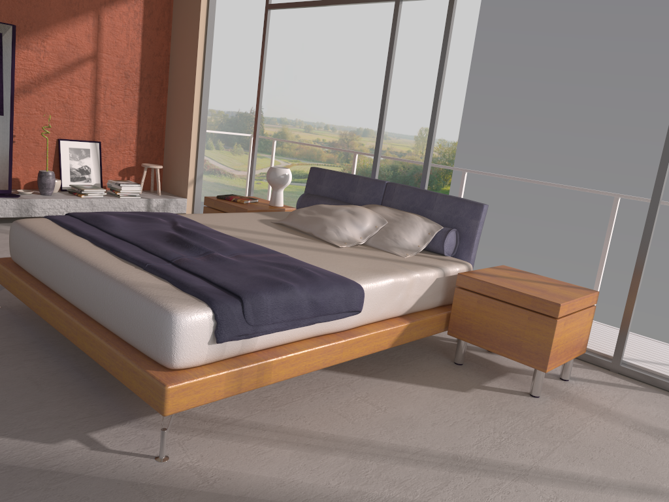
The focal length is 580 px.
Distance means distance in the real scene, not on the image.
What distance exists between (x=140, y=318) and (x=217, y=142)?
2166 centimetres

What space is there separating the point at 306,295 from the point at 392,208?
5.65 feet

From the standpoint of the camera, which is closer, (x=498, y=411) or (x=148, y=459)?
(x=148, y=459)

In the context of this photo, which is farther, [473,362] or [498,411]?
[473,362]

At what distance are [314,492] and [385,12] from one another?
23109mm

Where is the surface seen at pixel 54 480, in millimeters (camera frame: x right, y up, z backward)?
(-972, -798, -2012)

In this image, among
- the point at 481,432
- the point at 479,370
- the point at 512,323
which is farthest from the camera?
the point at 479,370

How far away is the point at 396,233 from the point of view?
382cm

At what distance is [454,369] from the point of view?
3443 mm

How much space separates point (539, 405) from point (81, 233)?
104 inches

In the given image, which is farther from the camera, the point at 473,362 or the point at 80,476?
the point at 473,362

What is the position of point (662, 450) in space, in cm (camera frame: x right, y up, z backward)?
(158, -96, -278)

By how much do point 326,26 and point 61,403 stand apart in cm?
2221

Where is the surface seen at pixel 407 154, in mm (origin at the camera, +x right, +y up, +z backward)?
(3029, 4007, -24091)

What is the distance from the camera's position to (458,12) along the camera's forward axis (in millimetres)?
23053

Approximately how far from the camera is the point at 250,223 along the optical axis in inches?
163

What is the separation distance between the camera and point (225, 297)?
2385 millimetres

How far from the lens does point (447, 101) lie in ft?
78.0

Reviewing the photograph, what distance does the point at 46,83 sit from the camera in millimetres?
5977

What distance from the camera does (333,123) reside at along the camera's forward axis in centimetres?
2347

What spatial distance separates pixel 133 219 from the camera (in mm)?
3603

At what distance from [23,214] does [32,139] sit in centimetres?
93

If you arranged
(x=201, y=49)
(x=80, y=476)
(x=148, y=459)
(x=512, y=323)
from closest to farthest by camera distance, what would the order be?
1. (x=80, y=476)
2. (x=148, y=459)
3. (x=512, y=323)
4. (x=201, y=49)
